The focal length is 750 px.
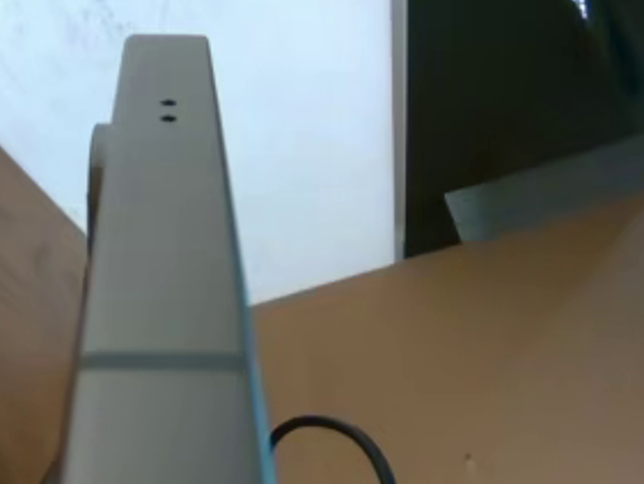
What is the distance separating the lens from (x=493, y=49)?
2.627 ft

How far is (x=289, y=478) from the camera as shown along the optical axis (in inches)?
41.76

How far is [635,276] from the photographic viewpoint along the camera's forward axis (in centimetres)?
112.7

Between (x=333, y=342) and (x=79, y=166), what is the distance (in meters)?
0.554

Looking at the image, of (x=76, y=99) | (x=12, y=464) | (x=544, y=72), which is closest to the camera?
(x=12, y=464)

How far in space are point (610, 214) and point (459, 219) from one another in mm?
206

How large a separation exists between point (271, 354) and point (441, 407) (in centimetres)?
25.3

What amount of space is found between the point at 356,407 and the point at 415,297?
18.6 cm

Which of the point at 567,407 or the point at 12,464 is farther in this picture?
the point at 567,407

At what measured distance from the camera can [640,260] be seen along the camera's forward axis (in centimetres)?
113.5

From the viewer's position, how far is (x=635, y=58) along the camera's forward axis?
91.4cm

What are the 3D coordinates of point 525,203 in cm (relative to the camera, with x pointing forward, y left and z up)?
(118.6, -29.4, 6.0)

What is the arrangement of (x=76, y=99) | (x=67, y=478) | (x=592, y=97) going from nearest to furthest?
1. (x=67, y=478)
2. (x=76, y=99)
3. (x=592, y=97)

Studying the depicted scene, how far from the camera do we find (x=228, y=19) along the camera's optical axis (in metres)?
0.581

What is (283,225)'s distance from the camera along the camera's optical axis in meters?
0.964

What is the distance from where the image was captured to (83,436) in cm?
6.5

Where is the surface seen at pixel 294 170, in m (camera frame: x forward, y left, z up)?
(0.839, 0.034, 0.080)

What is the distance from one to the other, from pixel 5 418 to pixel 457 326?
0.751m

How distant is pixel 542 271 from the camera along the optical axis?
3.760 ft

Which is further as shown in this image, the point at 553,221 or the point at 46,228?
the point at 553,221

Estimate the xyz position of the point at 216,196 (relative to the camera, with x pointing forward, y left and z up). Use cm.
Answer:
(9.3, 1.4, 0.6)

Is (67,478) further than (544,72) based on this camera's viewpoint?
No

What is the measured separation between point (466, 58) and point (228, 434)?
2.547 feet
